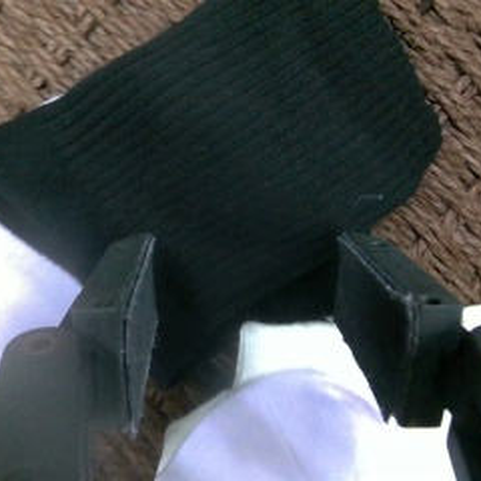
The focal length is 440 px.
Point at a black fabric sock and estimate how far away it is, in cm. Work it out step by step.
Position in the image: (247, 137)
Opposite edges: (70, 270), (414, 72)
Apparent size = √((414 − 70)² + (270 − 72)²) = 397 px
Real size ≈ 11.2 cm
Distance = focal length × real size / apparent size = 440 × 11.2 / 397 = 12.4 cm
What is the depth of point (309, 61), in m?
0.12
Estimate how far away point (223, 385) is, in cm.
14.7
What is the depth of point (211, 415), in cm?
12.2
